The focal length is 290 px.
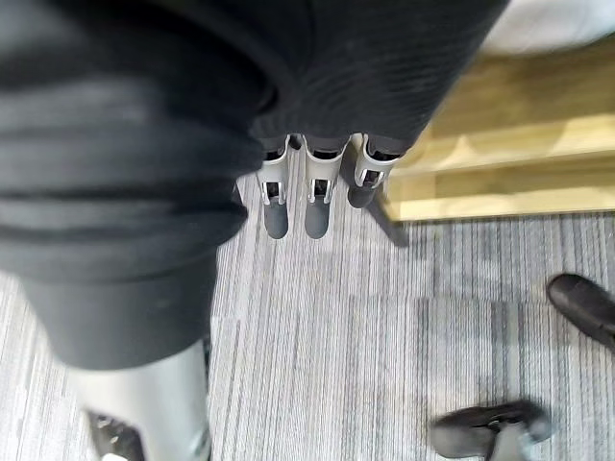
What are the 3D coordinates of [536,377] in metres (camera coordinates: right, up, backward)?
(0.370, -0.214, -0.444)

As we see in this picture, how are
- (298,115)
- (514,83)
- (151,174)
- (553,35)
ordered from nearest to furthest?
(151,174) < (298,115) < (553,35) < (514,83)

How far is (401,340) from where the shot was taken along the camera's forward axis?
0.539 metres

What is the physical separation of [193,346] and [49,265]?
0.028 meters

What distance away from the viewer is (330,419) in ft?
1.861

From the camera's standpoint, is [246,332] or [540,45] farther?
[246,332]

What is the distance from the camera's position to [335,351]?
0.588 metres

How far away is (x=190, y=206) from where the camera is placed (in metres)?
0.049

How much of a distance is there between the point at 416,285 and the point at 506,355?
173 mm

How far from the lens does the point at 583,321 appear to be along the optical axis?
0.415 m

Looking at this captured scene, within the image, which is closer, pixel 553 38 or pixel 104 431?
pixel 104 431

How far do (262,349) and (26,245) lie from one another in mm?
668

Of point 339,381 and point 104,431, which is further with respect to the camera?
point 339,381

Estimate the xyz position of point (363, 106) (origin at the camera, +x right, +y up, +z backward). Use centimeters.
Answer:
(1.6, 3.3, -7.1)

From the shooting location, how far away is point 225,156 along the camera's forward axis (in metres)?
0.050

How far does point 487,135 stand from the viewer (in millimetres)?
270

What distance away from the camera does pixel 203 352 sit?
61mm

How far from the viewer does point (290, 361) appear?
0.625m

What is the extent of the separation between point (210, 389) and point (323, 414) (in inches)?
11.54

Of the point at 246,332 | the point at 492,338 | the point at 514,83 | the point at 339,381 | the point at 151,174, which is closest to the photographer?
the point at 151,174

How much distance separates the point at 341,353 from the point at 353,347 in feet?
0.092

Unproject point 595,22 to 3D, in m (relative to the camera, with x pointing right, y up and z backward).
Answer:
(0.171, 0.126, -0.157)

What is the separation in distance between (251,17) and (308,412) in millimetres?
667
